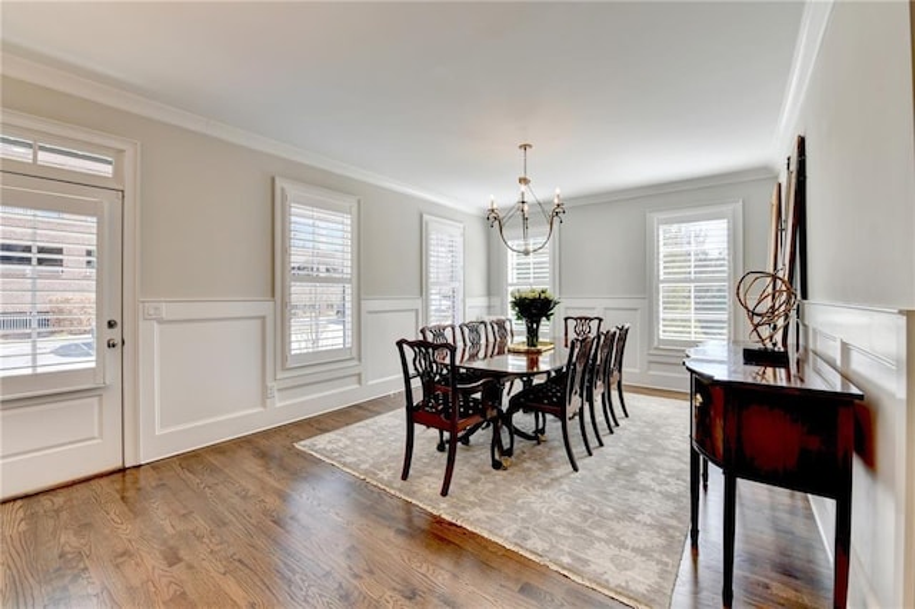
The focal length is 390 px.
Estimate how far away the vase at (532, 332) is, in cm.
350.6
